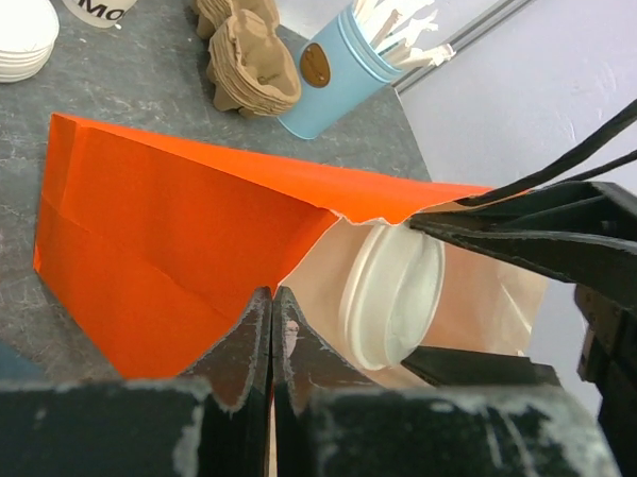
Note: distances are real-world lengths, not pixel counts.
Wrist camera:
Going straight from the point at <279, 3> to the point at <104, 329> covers 26 inches.
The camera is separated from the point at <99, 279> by 10 inches.
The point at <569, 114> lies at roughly 32 inches from the camera.
